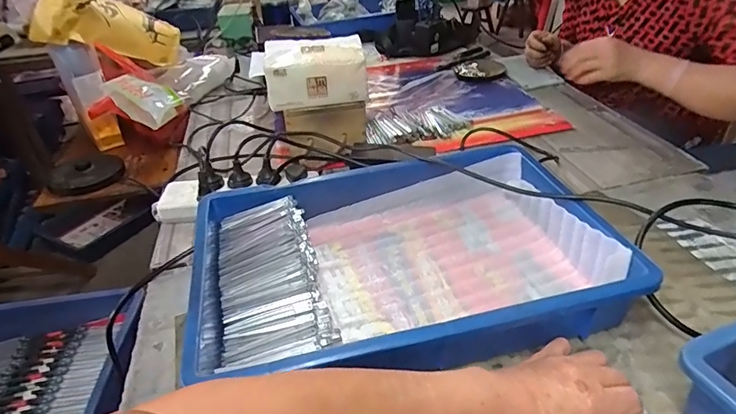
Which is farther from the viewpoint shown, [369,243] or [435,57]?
[435,57]

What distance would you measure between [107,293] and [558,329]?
1.999 feet

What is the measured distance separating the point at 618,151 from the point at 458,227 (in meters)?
0.325

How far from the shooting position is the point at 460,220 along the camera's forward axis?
2.038ft

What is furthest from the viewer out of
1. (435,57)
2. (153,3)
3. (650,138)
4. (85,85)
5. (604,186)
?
(153,3)

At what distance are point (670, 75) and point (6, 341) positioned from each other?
1.087m

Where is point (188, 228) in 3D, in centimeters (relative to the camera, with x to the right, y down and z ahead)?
(-24.8, 3.0, 64.6)

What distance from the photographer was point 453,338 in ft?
1.280

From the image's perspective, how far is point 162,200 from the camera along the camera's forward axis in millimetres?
656

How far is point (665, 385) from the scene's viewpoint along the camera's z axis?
420mm

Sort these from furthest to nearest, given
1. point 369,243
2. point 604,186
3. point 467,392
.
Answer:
point 604,186, point 369,243, point 467,392

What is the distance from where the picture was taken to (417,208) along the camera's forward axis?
639 millimetres

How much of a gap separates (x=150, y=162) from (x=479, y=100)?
70.3cm

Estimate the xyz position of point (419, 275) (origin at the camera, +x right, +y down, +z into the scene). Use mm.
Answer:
(59, 79, 536)

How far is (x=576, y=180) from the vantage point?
2.312ft

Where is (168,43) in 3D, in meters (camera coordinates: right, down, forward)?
(-0.468, -0.384, 1.098)

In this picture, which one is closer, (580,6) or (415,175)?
(415,175)

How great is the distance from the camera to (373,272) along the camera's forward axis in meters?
0.547

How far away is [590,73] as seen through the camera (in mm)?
784

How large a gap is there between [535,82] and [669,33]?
241mm

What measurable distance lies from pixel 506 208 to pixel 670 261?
198mm

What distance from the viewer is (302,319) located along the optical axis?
448mm

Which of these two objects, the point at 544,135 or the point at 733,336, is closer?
the point at 733,336
